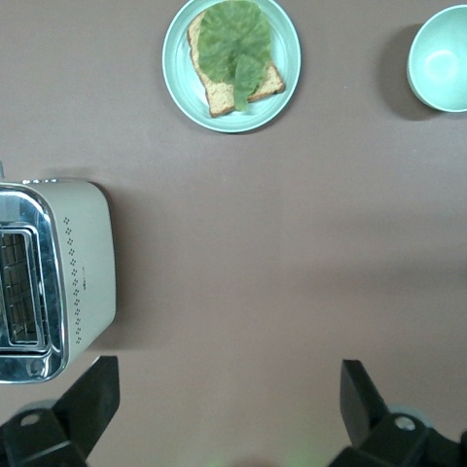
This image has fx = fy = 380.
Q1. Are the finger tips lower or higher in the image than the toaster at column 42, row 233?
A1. The finger tips are lower in the image.

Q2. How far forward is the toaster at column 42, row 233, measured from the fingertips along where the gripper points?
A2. The toaster is 276 mm ahead.

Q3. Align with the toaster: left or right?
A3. Left, that's it.

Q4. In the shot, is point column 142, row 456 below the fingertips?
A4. Yes.

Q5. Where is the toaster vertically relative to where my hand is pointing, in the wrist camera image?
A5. 44 mm up in the tool frame.

